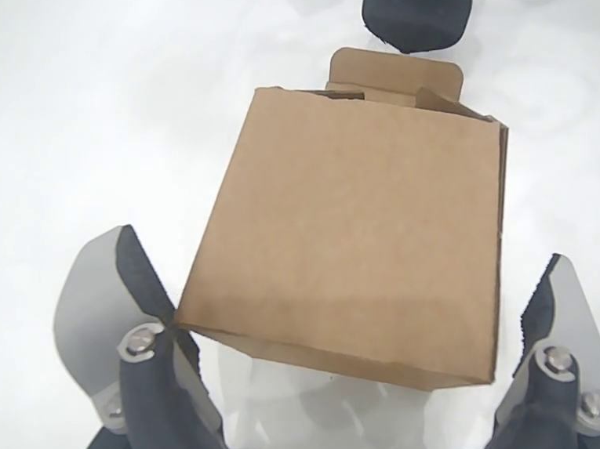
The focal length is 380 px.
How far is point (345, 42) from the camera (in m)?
0.244
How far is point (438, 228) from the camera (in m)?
0.102
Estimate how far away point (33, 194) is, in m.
0.200
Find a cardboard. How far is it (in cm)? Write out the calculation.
Position in the image: (349, 251)
Edge pixels: (221, 186), (499, 238)
Apparent size = sqrt((499 - 221)^2 + (238 - 186)^2) = 283 px
Actual size ≈ 8.0 cm
Distance = focal length * actual size / apparent size = 380 * 8.0 / 283 = 10.7 cm
